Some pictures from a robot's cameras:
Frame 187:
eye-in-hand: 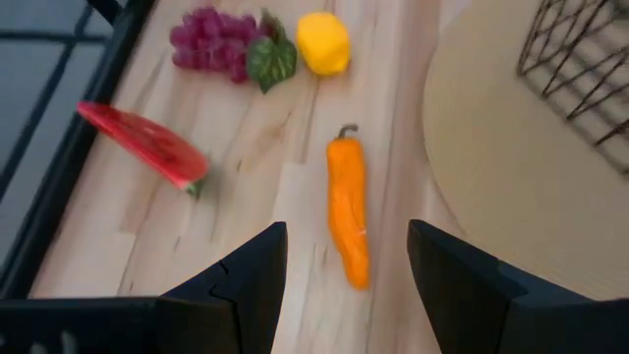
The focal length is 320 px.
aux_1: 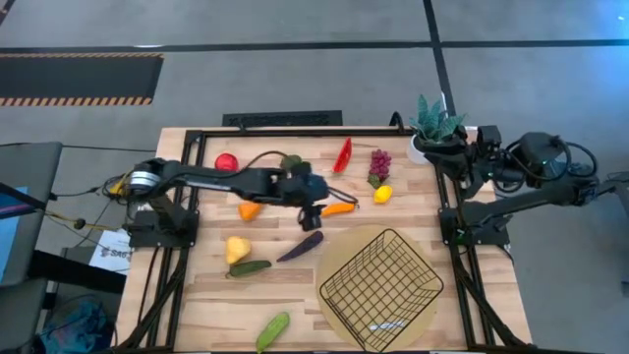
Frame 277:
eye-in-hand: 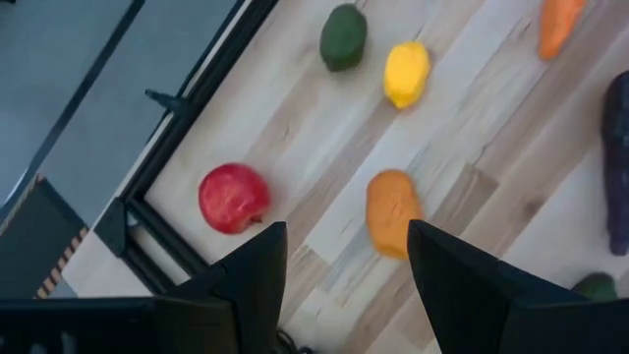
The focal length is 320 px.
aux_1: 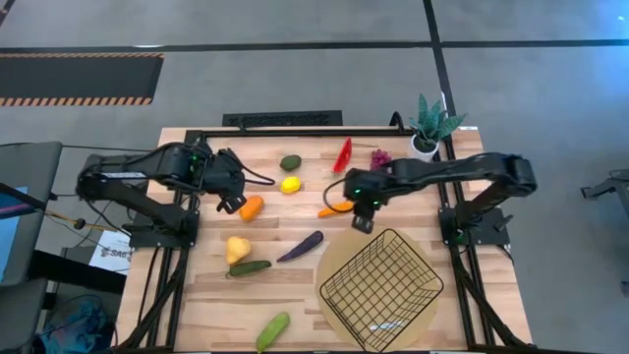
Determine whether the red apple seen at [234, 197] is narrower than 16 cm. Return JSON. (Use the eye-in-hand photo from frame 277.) {"estimate": true}
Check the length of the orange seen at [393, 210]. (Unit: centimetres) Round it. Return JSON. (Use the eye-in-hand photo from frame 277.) {"estimate_cm": 9}
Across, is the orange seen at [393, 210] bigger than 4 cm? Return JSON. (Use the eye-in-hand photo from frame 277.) {"estimate": true}
